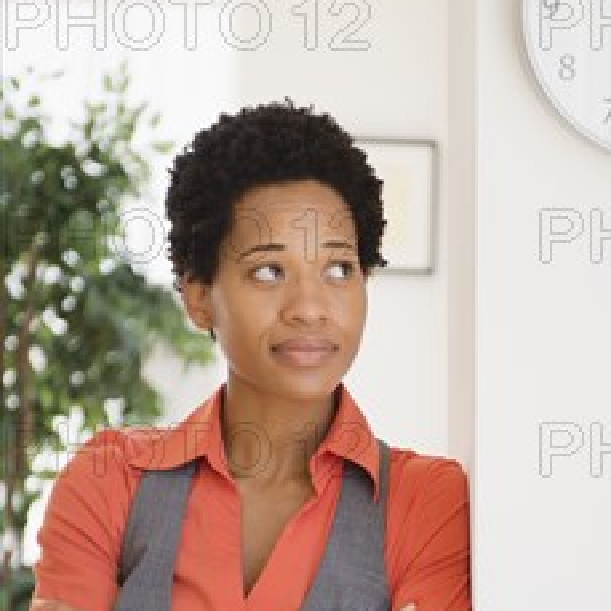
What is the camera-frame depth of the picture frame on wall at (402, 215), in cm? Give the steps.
Opposite edges: (398, 138), (398, 274)
Actual size across the view ≈ 36.6 cm
Apparent size = 274 − 138 = 136 px
Focal length ≈ 1970 px
Depth = focal length × actual size / apparent size = 1970 × 36.6 / 136 = 530.2 cm
